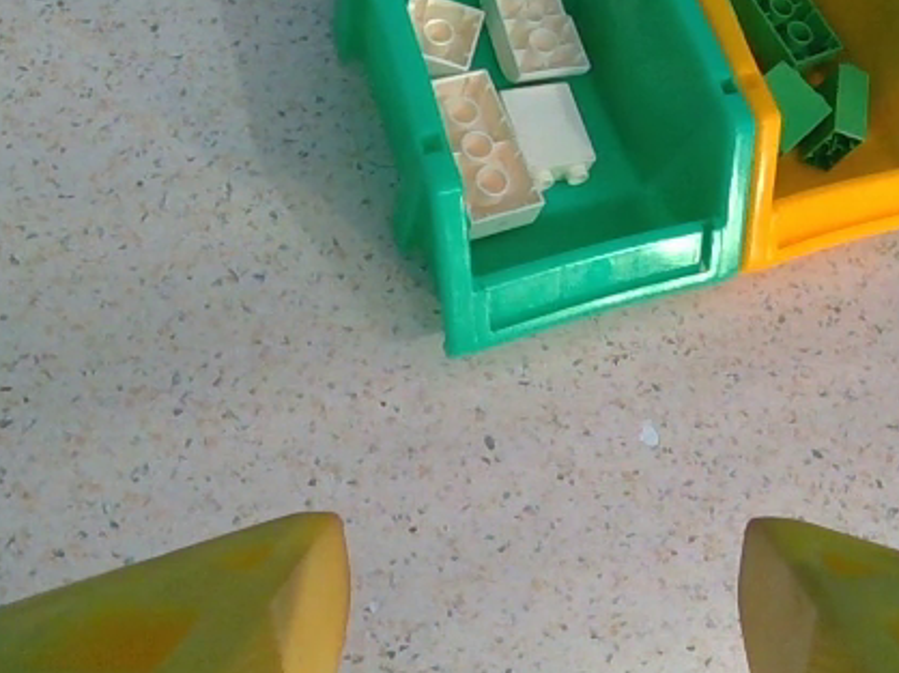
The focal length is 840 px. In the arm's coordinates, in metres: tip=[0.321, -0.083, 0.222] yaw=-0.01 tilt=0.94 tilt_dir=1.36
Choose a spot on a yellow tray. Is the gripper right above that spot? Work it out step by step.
Yellow tray: pixel (854, 203)
Going straight down, the gripper lands at: (375, 619)
Error right in the image ≈ 0.173 m
Error up in the image ≈ 0.158 m
Image right, in the arm's axes = (cos(yaw), sin(yaw)) = (cos(-0.01), sin(-0.01)) = (1.000, -0.010)
Image up, in the arm's axes = (-sin(yaw), cos(yaw)) = (0.010, 1.000)
Move = error right × image right + error up × image up = 0.173 × (1.000, -0.010) + 0.158 × (0.010, 1.000) = (0.175, 0.156) m
Goal = tip + move = (0.321, -0.083) + (0.175, 0.156) = (0.496, 0.073) m
Distance to move = √(0.175² + 0.156²) = 0.234 m
Lined up (within 0.02 m)? 0.234 ≥ 0.02, so no
